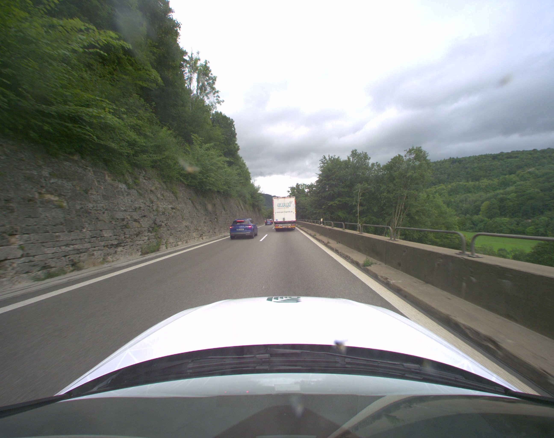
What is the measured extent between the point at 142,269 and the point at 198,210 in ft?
34.7

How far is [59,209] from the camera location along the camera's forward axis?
20.8ft

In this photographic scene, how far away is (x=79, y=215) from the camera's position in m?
6.90

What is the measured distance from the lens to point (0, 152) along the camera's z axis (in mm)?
5346

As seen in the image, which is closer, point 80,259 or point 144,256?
point 80,259

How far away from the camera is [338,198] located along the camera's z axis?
53.7 m

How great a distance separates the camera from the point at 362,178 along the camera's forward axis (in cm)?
5187

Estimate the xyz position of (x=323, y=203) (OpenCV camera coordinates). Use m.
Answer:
(11.18, -3.76, 55.05)

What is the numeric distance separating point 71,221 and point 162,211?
5.21 m

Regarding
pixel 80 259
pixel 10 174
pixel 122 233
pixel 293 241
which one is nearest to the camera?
pixel 10 174

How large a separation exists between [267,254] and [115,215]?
634 cm

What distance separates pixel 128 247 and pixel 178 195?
20.9 feet

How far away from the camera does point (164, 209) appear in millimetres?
12052

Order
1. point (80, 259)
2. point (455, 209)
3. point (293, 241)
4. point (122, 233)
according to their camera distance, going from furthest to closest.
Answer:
point (455, 209) → point (293, 241) → point (122, 233) → point (80, 259)

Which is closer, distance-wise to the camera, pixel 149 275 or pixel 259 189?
pixel 149 275

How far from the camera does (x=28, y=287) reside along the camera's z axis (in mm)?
4863

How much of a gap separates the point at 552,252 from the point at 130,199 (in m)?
66.6

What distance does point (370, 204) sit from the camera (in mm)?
51790

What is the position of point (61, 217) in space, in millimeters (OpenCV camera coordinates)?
(-6709, -7, 6350)

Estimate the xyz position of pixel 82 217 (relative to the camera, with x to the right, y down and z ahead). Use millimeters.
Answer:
(-6702, 4, 7001)

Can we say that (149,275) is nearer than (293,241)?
Yes

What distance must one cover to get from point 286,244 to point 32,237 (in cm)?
965

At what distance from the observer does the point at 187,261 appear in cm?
768
